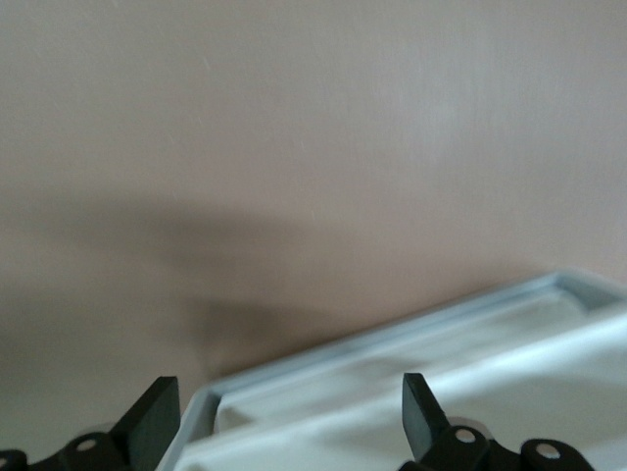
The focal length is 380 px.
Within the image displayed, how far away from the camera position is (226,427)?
255mm

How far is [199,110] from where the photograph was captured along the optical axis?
0.802 ft

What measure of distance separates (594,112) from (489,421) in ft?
0.68

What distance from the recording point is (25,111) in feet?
0.80

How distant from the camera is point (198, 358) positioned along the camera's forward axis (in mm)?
285

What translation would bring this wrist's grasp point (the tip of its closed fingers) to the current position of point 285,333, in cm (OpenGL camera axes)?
(-1.2, -0.6, -11.6)

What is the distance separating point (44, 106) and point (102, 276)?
117mm

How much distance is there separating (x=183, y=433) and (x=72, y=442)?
0.14m

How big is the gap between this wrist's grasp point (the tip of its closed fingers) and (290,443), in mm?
51

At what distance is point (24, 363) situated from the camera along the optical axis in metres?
0.28

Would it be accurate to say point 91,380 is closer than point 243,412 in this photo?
No

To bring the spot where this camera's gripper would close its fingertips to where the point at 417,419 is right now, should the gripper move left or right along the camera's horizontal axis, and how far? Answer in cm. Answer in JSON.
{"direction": "right", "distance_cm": 4.4}

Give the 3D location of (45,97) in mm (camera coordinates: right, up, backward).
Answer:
(-174, 91, -242)

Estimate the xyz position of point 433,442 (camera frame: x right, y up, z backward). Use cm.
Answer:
(3.4, -5.8, -10.9)

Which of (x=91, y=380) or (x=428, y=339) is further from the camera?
(x=91, y=380)

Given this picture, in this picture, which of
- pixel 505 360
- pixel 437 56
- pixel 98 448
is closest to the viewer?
pixel 98 448

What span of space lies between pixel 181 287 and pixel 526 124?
261 mm

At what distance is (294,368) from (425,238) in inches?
5.15

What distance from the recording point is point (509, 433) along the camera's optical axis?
19.0cm

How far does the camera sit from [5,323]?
10.93 inches

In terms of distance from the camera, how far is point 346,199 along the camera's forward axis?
0.26 meters

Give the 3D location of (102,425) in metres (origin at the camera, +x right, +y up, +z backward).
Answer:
(-0.165, -0.143, -0.289)

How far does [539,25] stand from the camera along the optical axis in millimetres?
234

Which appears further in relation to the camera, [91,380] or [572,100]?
[91,380]

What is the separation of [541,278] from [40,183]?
1.150ft

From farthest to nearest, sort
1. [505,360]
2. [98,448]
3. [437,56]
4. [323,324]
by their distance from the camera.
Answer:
[323,324] > [437,56] > [505,360] > [98,448]

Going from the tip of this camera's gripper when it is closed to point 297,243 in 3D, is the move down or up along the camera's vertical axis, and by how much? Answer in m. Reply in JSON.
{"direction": "up", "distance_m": 0.059}
